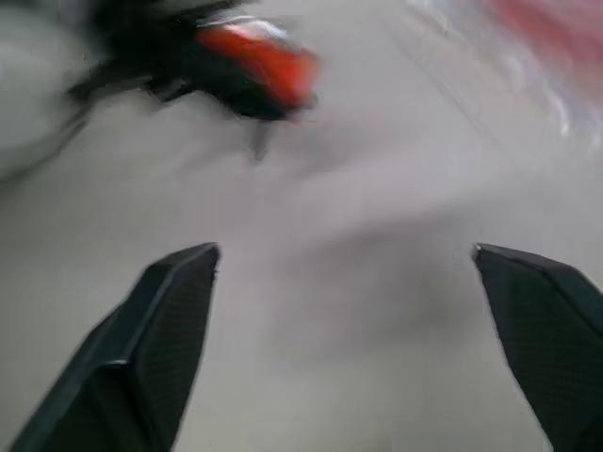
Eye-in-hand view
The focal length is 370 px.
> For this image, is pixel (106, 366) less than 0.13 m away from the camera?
yes
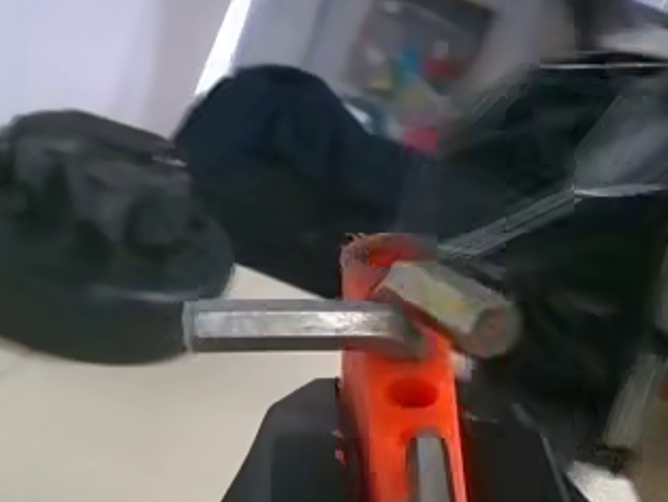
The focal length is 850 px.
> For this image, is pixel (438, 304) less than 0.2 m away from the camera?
yes
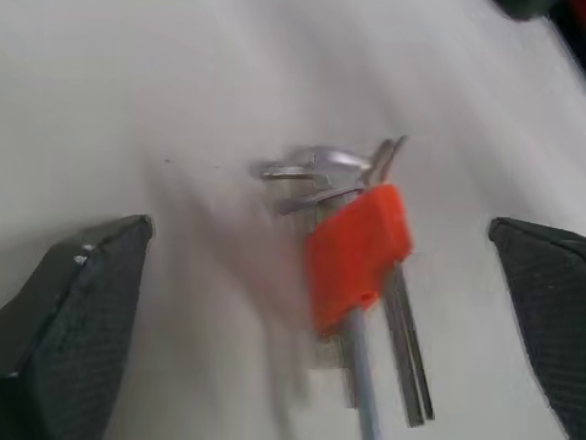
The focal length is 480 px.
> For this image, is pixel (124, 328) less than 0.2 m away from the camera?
yes
